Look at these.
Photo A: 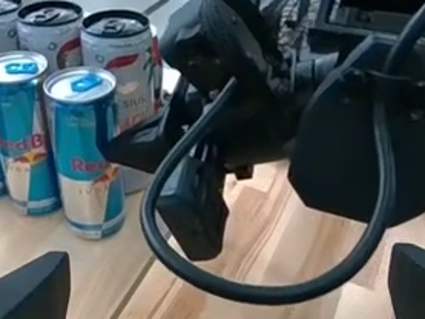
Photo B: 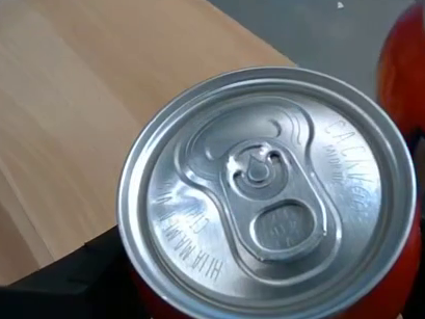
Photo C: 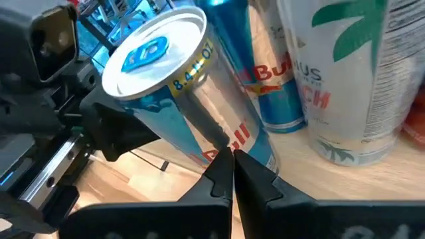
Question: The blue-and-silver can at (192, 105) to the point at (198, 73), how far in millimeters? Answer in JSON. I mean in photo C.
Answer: {"result_mm": 13}

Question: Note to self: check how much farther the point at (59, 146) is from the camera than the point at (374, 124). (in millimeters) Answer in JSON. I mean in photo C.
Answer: {"result_mm": 29}

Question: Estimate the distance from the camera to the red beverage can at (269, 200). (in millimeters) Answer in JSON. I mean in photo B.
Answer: {"result_mm": 68}

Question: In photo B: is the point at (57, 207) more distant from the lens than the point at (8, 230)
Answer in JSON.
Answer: {"result": false}

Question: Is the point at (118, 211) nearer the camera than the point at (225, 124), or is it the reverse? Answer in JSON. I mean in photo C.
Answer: {"result": "point at (118, 211)"}

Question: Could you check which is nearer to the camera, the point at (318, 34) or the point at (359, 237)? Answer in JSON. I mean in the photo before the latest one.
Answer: {"result": "point at (359, 237)"}

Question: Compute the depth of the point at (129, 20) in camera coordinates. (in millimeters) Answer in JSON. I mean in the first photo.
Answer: {"result_mm": 400}

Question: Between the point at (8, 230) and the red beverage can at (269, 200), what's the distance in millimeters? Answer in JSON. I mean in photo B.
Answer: {"result_mm": 401}

